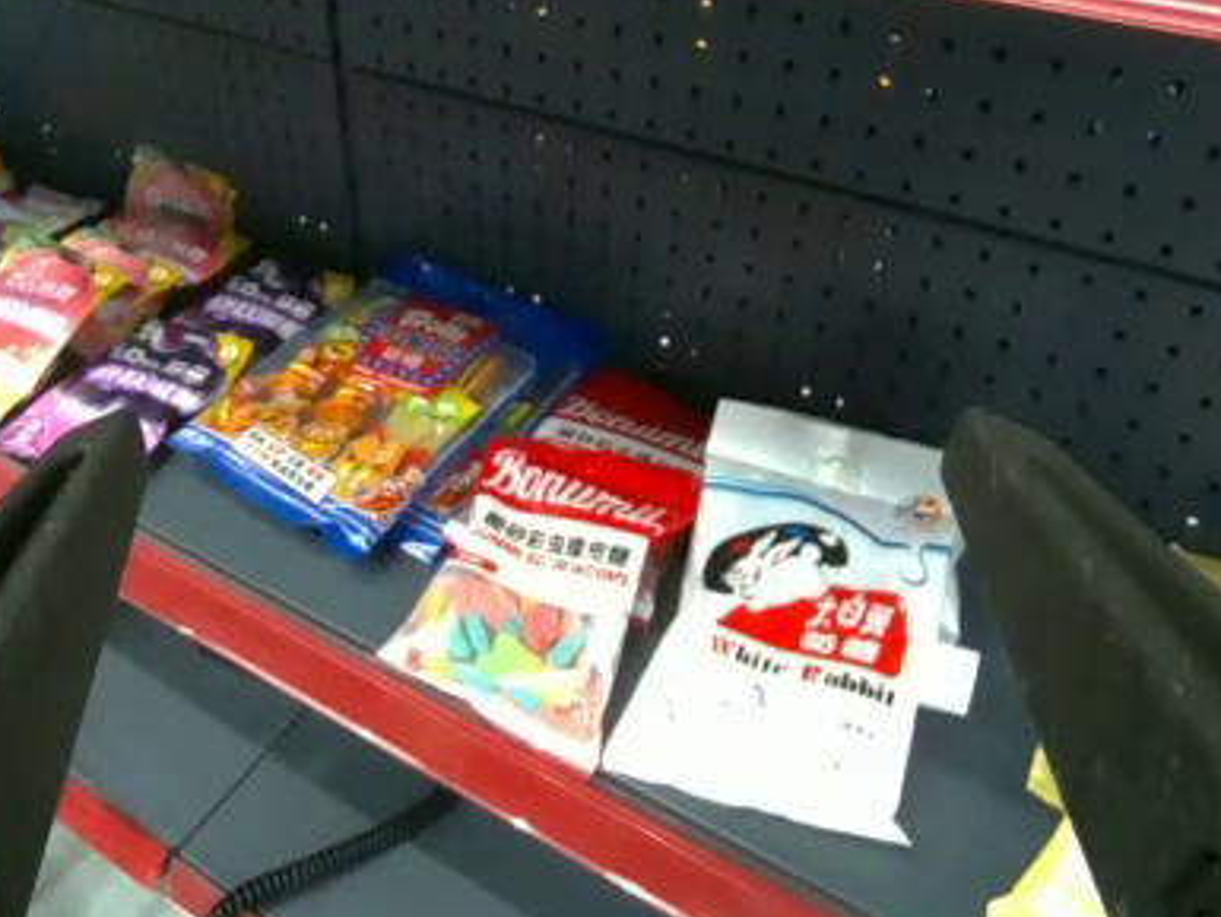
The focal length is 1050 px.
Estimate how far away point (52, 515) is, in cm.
10.3
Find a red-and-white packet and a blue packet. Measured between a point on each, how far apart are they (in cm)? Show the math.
Red-and-white packet: pixel (578, 515), depth ≈ 56.5 cm
Blue packet: pixel (325, 436), depth ≈ 63.6 cm
Offset in the image plane ≈ 15.3 cm
Depth offset = 63.6 - 56.5 = 7.1 cm
Straight-line distance = √(offset in the image plane² + depth offset²) = √(15.3² + 7.1²) = 16.9 cm
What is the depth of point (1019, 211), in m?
0.528
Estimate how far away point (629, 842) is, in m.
0.502
